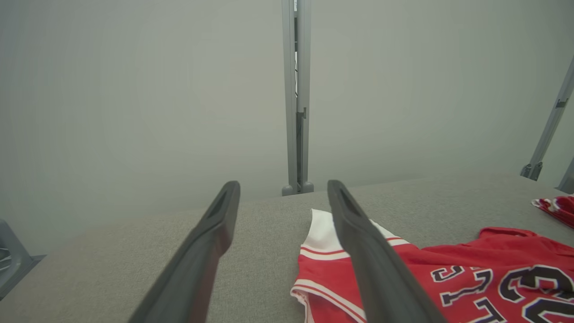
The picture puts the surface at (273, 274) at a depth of 11.2 inches.
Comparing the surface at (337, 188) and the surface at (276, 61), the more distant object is the surface at (276, 61).
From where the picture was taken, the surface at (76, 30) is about 19.6 inches away.
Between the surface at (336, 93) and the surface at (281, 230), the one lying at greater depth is the surface at (336, 93).
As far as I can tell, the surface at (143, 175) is 26.8 inches from the camera.
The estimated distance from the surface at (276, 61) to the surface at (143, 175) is 20.9 inches.
